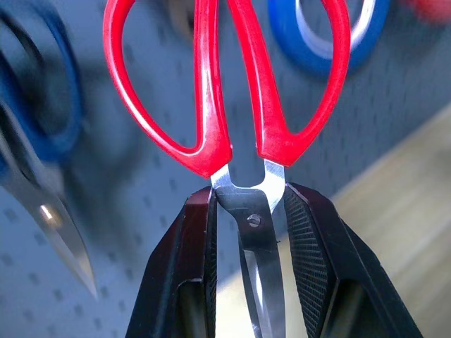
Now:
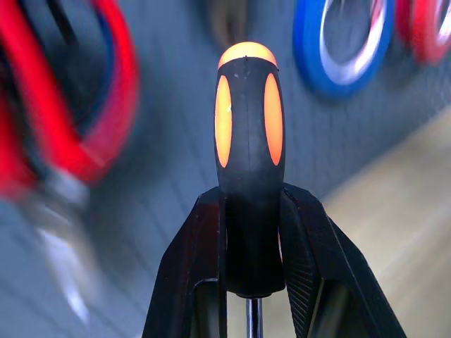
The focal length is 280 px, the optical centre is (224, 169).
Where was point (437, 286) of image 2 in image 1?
out of view
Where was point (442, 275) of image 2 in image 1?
out of view
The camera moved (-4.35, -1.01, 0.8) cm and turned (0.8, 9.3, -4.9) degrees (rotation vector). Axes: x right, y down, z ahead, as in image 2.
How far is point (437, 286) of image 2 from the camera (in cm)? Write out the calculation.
Same point in image 1: out of view, so can't triangulate
Estimated depth: about 23.2 cm
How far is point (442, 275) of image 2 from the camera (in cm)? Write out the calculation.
Same point in image 1: out of view, so can't triangulate
Estimated depth: about 23.8 cm
